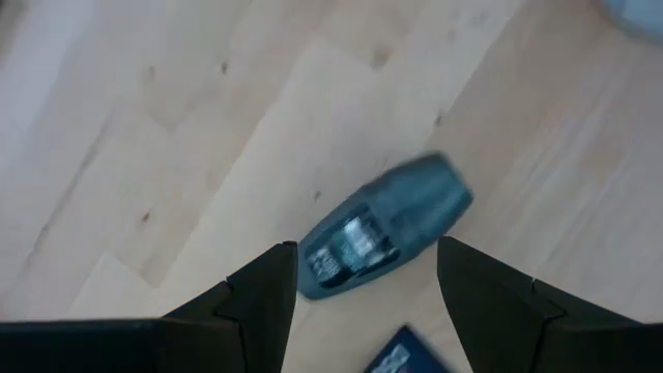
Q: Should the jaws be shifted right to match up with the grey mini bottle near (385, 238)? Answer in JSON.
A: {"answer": true}
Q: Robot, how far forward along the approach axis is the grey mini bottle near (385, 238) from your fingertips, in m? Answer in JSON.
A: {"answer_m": 0.048}
